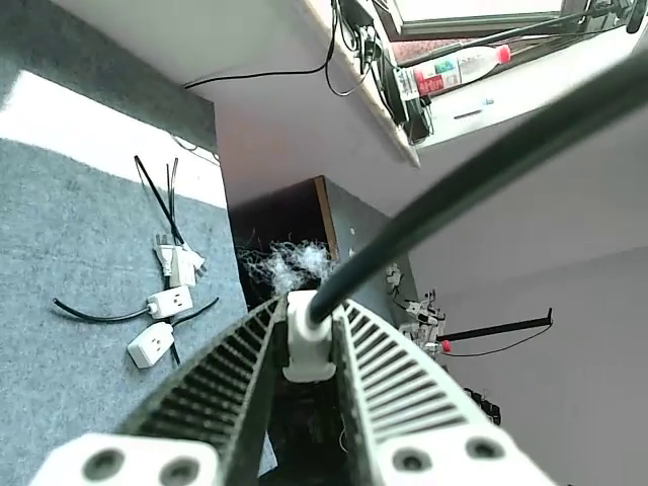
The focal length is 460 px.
Operator: Let me know the depth of point <140, 426>. Answer in a sentence.
Robot: Its depth is about 0.08 m.
Operator: Could you figure out which of point <124, 250> and point <646, 253> is farther away? Tell me briefly.
Robot: Looks like point <646, 253>.
Operator: Depth to point <461, 316>, please. Answer in a sentence.
Robot: The camera is 1.78 m from point <461, 316>.
Operator: distance from camera to point <415, 315>? Tell me briefly.
Robot: Around 1.57 m.
Operator: What's the depth to point <324, 127>? Tell me briefly.
Robot: Close to 0.87 m.
Operator: At what distance from the camera does point <569, 419> appear? Answer in a sentence.
Robot: The depth is 1.65 m.
Operator: Compute the norm of the vector from point <324, 127> to point <646, 253>. Answer in a sentence.
Robot: The distance is about 1.31 m.
Operator: Using depth, how far is point <569, 419> from point <140, 426>? Answer in a sentence.
Robot: My estimate is 1.91 m.
